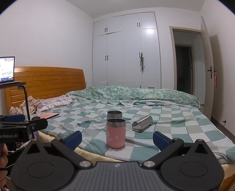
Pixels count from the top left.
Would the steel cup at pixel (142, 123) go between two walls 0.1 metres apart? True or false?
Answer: True
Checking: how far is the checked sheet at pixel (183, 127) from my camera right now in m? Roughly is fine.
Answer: 0.56 metres
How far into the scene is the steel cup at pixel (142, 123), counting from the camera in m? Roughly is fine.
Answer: 0.59 metres
